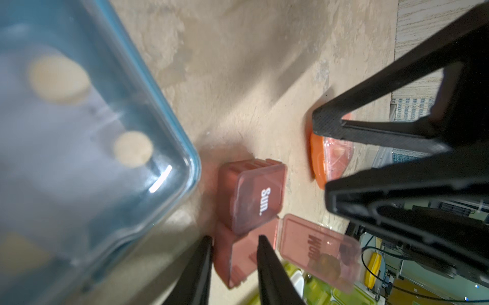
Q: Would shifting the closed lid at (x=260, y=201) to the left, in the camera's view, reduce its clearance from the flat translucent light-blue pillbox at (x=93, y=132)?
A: yes
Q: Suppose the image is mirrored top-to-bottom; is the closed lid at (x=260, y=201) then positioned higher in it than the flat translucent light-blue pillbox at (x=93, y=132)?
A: yes
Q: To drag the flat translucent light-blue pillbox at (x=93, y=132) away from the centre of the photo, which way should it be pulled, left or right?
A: left
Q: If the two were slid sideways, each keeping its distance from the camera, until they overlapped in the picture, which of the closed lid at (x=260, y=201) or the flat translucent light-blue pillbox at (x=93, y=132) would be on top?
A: the flat translucent light-blue pillbox
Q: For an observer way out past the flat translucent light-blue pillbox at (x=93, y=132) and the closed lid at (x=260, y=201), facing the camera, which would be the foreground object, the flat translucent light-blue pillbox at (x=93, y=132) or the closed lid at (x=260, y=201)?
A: the closed lid
